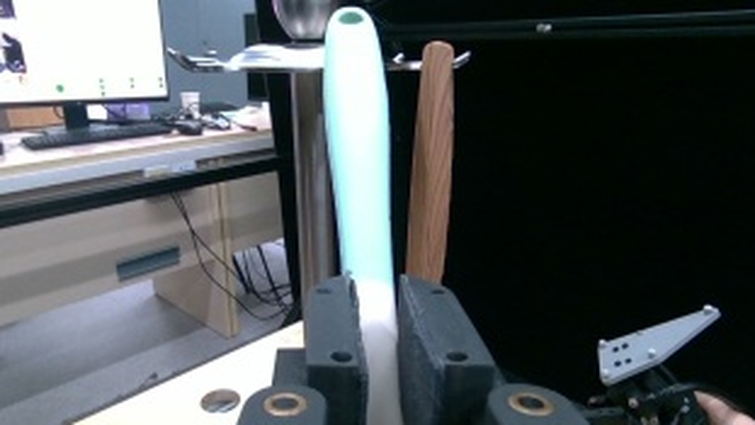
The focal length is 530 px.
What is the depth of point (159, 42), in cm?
174.5
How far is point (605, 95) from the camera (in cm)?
104.1
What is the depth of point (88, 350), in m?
1.844
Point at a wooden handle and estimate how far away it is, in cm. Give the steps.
Position in the image: (433, 139)
Edges: (412, 159), (451, 162)
Size in pixels = √((451 - 412)² + (162 - 159)²) = 39 px
Actual size ≈ 1.7 cm
Depth = focal length · actual size / size in pixels = 530 · 1.7 / 39 = 23.1 cm
